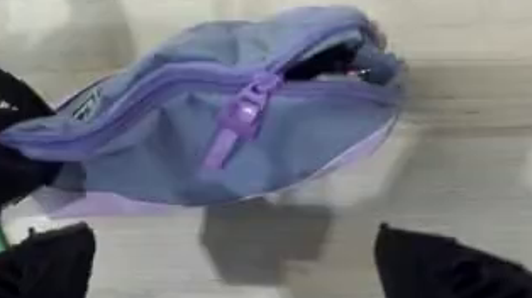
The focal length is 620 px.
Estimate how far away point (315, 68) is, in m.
0.28
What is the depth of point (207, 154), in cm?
30.2
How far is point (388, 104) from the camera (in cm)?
29.8
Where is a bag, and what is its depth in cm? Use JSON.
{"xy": [261, 102], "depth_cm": 27.1}
